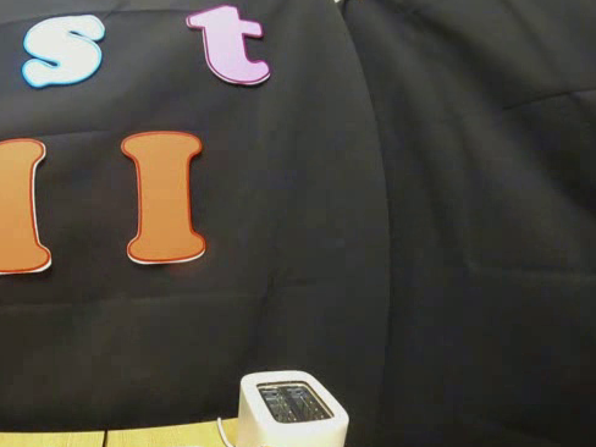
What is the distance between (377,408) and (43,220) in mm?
939

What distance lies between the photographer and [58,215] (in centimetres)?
65.6

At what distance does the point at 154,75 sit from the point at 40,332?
0.675 m

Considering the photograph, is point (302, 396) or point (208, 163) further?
point (208, 163)

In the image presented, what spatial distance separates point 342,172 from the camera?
0.927m

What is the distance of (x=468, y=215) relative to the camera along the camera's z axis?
802mm

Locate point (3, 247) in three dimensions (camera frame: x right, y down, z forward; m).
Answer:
(-0.559, 0.034, 0.597)

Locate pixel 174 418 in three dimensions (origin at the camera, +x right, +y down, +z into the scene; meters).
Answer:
(-0.244, 0.478, 0.719)

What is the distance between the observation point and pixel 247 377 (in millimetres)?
541

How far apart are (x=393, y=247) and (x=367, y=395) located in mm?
416

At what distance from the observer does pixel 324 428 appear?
39.8 cm

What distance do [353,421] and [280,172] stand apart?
2.327ft

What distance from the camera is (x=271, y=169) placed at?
858mm

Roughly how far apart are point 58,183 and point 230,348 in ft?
1.746

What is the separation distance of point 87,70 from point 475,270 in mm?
948

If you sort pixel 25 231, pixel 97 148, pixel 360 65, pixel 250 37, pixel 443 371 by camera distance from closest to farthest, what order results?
pixel 25 231 → pixel 97 148 → pixel 443 371 → pixel 250 37 → pixel 360 65

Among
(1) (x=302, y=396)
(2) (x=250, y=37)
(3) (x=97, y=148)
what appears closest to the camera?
(1) (x=302, y=396)

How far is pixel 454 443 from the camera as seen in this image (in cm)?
70.8

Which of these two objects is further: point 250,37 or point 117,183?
point 250,37

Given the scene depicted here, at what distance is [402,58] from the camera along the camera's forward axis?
3.032 feet

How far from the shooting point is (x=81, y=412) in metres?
0.631

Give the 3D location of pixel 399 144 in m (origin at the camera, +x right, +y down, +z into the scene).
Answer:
(0.268, -0.225, 0.951)

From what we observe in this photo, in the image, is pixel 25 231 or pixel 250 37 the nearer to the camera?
pixel 25 231
